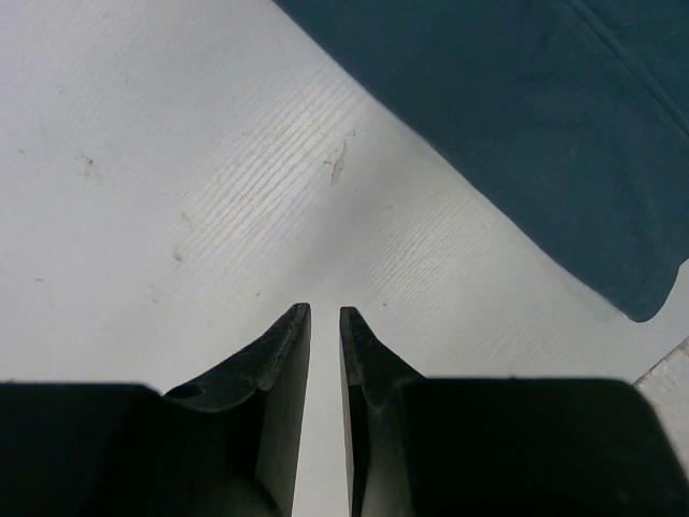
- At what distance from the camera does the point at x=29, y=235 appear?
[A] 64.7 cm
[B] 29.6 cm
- B
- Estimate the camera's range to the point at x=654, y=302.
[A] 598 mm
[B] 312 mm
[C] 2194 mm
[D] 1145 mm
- B
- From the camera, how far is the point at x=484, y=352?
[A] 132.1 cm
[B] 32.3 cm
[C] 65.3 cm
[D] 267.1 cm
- B
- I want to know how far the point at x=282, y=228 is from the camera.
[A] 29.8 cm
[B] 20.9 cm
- A
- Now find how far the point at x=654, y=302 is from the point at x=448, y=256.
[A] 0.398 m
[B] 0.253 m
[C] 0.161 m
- C
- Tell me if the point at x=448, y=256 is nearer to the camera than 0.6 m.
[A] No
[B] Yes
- B
